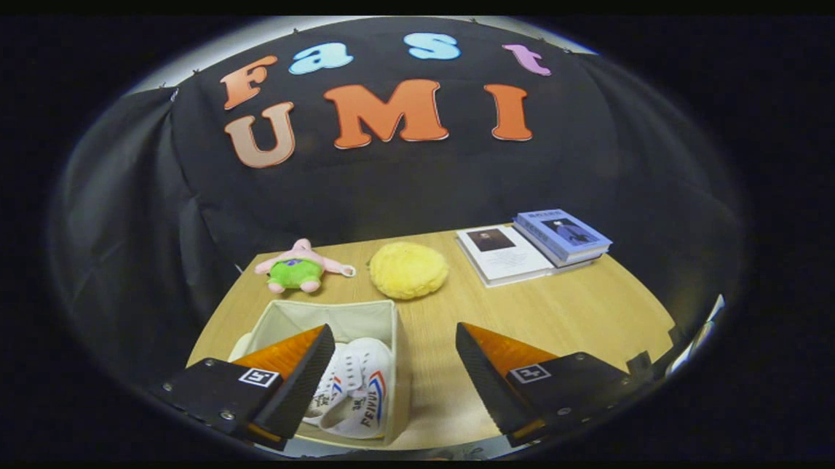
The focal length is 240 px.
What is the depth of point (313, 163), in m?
0.732
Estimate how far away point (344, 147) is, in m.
0.706
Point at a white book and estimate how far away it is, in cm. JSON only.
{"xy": [508, 261], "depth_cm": 53.8}
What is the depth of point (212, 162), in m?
0.669
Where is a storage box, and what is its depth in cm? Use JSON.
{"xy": [366, 319], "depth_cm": 30.9}
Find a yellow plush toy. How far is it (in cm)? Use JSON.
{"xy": [408, 266], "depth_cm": 45.9}
